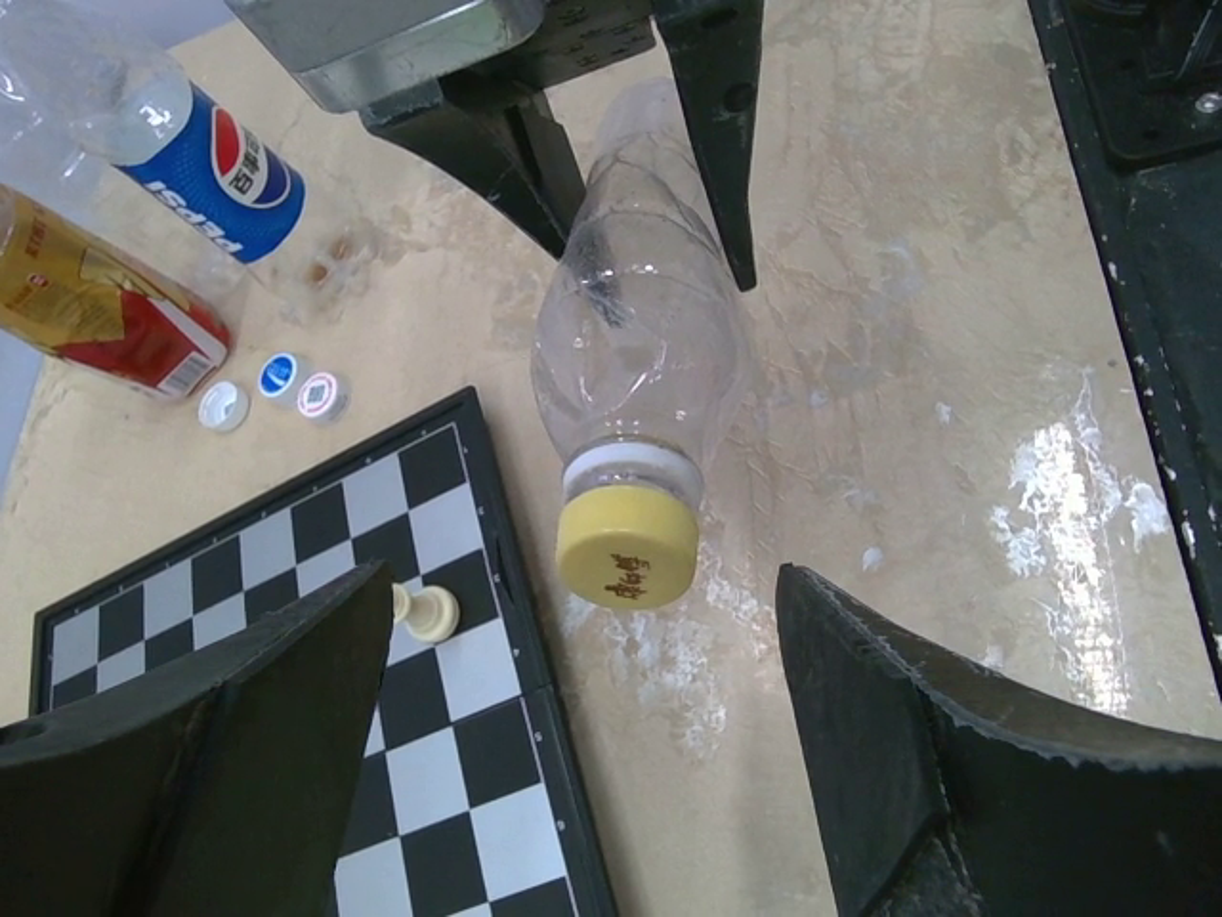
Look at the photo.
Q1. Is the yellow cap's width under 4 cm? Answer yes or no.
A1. yes

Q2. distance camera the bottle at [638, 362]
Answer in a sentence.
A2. The bottle at [638, 362] has a depth from the camera of 17.0 cm.

